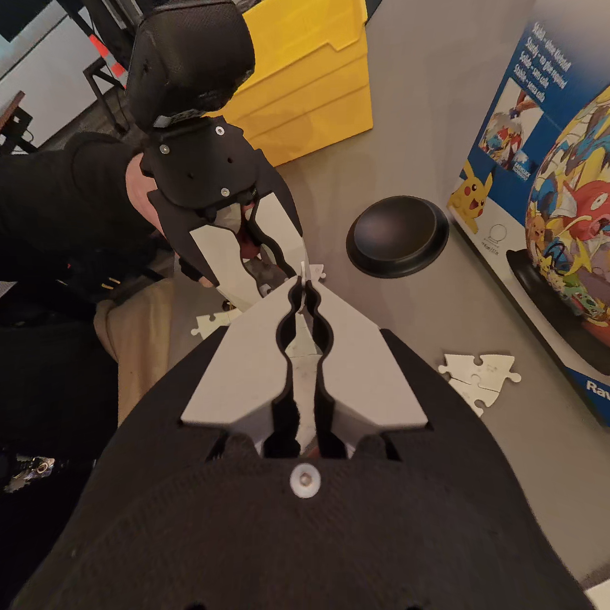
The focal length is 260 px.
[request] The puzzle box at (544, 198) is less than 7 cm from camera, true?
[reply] No.
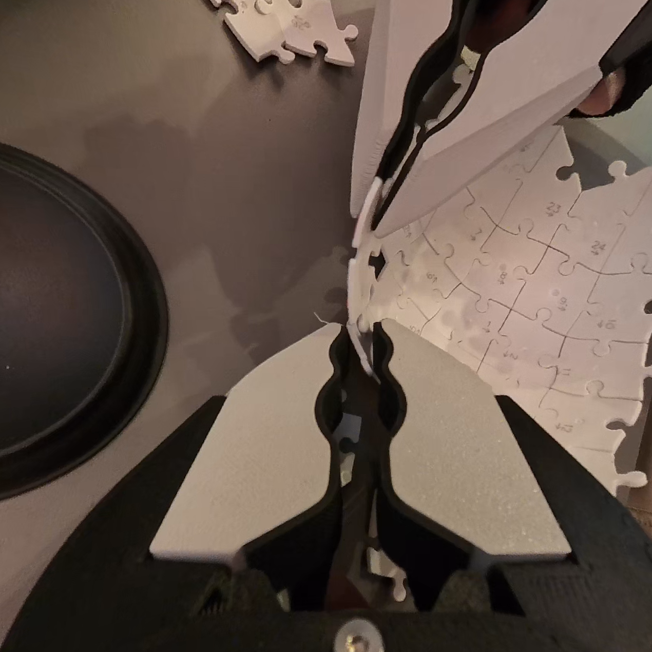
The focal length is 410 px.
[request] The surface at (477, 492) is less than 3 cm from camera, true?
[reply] No.
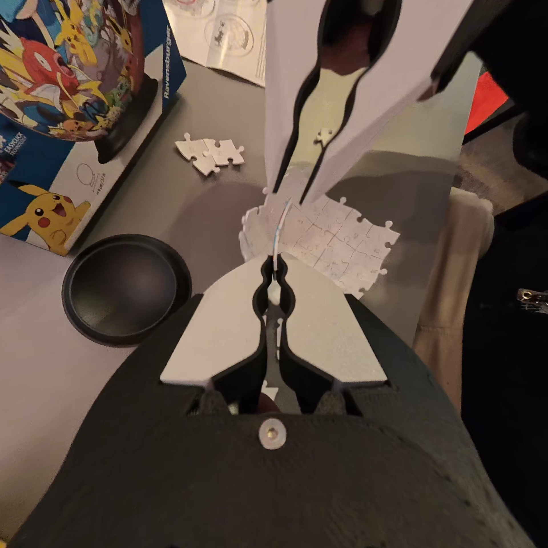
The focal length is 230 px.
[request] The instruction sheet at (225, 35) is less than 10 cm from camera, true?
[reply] No.
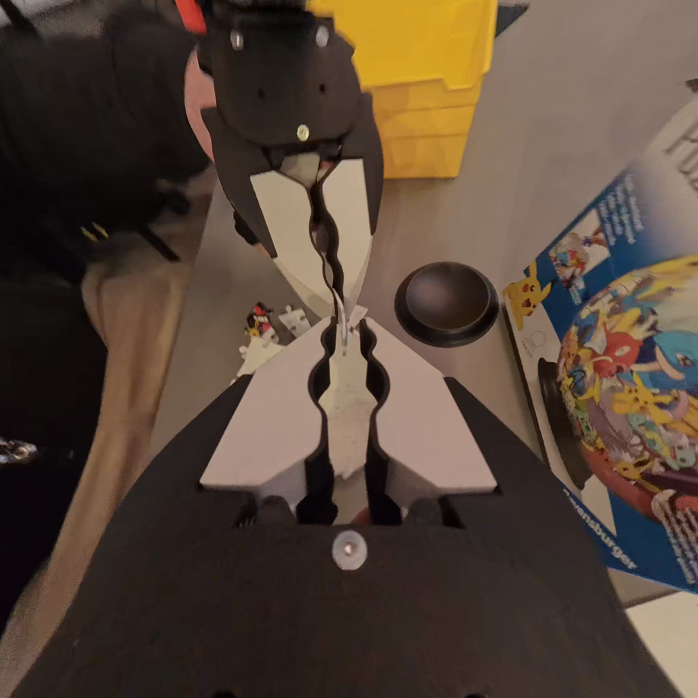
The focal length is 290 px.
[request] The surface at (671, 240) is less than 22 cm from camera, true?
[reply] Yes.
